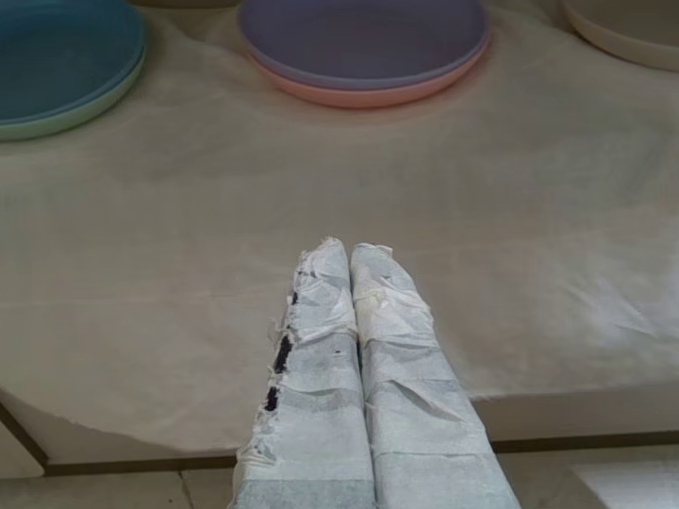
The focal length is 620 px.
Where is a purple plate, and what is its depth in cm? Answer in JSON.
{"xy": [356, 24], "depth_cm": 53.0}
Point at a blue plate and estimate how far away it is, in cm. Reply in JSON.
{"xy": [29, 50], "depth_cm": 53.8}
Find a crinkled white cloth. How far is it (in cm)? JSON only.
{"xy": [633, 215], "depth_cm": 44.5}
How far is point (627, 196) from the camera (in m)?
0.44
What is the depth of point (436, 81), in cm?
44.2
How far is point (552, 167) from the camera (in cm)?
44.6
